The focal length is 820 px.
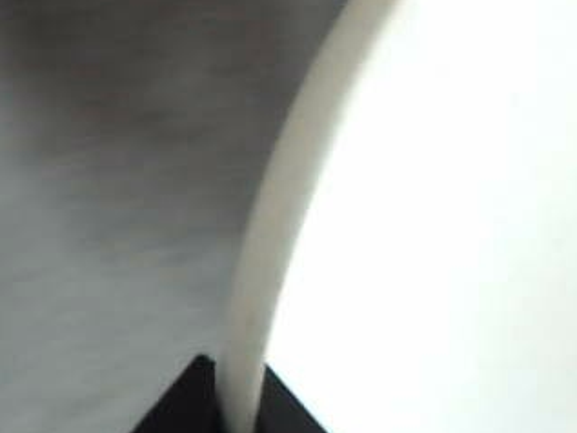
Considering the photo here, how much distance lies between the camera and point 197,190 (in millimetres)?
240

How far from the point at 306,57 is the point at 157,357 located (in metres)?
0.101

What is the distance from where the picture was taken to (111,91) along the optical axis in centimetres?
21.5

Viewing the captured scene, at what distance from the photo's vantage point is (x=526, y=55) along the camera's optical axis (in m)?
0.149

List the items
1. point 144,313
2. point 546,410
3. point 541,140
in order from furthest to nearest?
point 144,313 → point 546,410 → point 541,140

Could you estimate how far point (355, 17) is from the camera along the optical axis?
9.6cm

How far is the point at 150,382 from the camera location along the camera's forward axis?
0.818 feet

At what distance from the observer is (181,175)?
9.26 inches

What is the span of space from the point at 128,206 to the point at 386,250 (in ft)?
0.334

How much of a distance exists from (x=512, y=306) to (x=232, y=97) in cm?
10.2

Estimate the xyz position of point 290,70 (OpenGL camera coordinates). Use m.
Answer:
(0.001, 0.044, -0.248)

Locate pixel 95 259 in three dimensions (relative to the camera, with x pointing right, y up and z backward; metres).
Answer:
(-0.053, -0.012, -0.227)

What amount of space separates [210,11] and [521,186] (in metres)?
0.104

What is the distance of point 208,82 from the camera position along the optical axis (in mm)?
232

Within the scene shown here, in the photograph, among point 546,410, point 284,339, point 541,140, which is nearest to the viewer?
point 284,339

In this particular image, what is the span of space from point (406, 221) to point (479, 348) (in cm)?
4.2

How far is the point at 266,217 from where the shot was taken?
97mm

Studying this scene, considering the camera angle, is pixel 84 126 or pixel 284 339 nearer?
pixel 284 339

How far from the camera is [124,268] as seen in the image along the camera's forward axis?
23.3 cm

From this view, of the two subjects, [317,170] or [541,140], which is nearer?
[317,170]

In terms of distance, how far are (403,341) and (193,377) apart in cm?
5.7

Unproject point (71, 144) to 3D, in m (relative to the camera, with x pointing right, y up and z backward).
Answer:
(-0.057, 0.019, -0.213)

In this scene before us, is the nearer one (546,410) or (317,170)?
(317,170)
